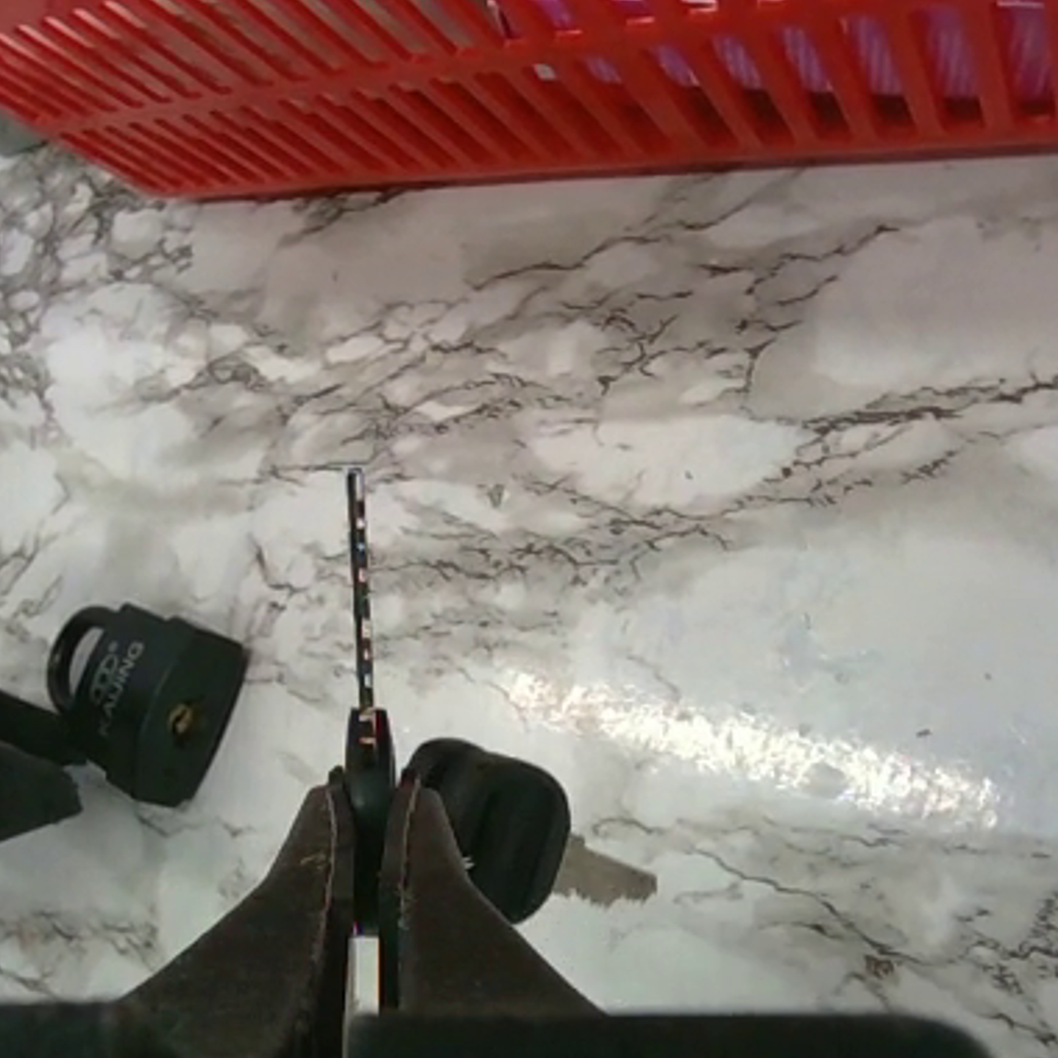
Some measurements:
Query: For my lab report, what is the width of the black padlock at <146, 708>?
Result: 51 mm
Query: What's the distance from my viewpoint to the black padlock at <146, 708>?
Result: 330 mm
